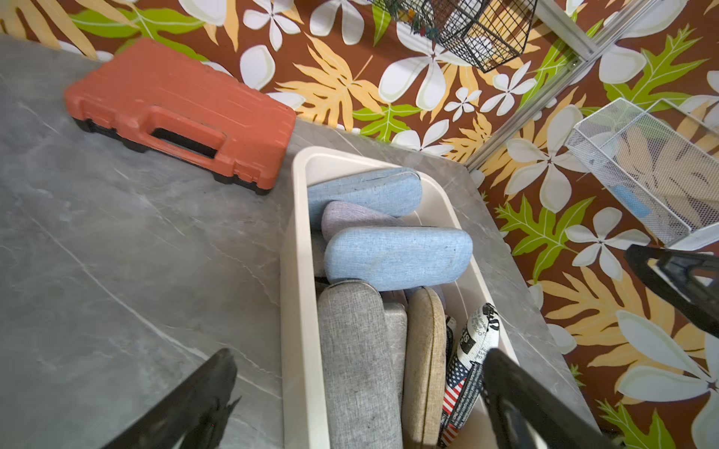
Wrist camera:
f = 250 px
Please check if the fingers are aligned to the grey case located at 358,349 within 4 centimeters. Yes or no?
No.
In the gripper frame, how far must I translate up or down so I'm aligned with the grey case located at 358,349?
Down by 8.3 centimeters.
